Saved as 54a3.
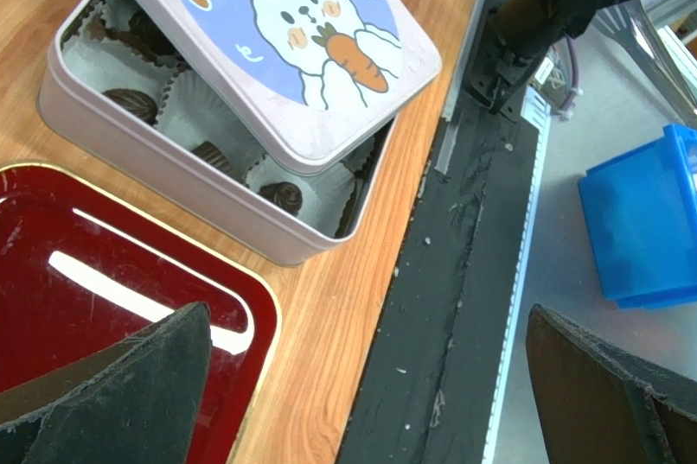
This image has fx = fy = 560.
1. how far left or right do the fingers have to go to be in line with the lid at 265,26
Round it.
6 cm to the left
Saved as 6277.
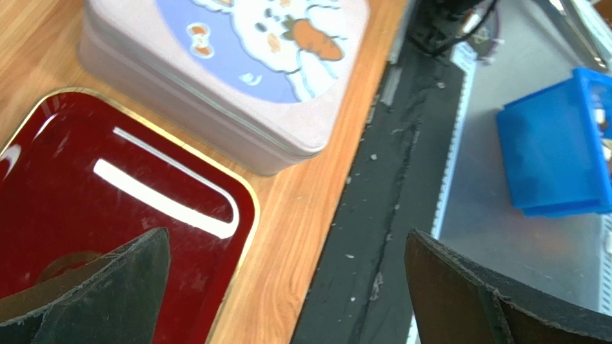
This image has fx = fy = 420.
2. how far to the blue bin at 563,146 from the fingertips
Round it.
approximately 45 cm
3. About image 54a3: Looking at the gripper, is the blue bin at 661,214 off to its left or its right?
right
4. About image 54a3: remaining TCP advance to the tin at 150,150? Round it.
approximately 14 cm
